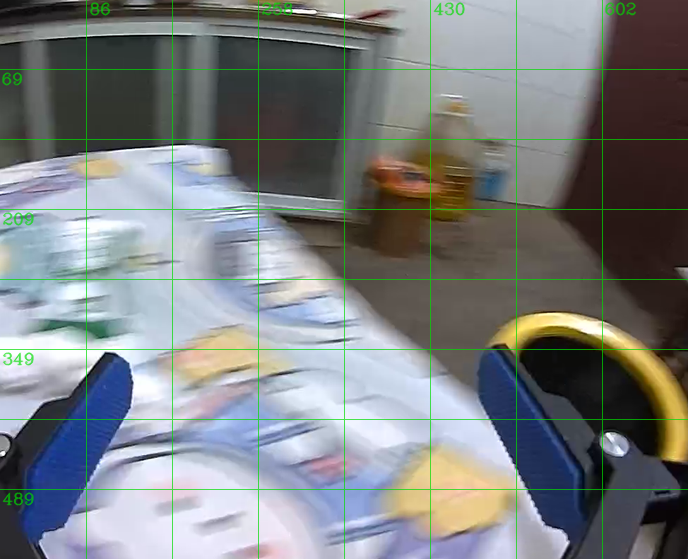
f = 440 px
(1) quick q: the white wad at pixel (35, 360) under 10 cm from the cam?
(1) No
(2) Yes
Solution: (1) No
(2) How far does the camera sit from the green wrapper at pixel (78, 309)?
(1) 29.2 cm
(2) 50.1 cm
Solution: (1) 29.2 cm
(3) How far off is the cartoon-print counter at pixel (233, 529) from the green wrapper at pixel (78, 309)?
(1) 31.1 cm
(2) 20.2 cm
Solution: (2) 20.2 cm
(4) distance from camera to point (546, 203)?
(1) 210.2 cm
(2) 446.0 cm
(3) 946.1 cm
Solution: (1) 210.2 cm
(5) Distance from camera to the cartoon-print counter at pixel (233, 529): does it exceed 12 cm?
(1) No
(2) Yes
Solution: (2) Yes
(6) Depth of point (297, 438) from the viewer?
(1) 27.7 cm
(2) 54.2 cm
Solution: (1) 27.7 cm
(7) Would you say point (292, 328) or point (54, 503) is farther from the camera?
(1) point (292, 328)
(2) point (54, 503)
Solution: (1) point (292, 328)
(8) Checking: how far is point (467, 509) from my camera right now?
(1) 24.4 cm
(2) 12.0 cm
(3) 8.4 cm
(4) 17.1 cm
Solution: (1) 24.4 cm
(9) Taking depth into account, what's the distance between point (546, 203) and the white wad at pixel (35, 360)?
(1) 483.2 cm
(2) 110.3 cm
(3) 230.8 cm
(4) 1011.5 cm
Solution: (3) 230.8 cm
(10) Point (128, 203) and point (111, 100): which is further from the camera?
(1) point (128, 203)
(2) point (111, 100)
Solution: (2) point (111, 100)
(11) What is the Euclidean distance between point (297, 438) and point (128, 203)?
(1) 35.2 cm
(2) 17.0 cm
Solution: (1) 35.2 cm
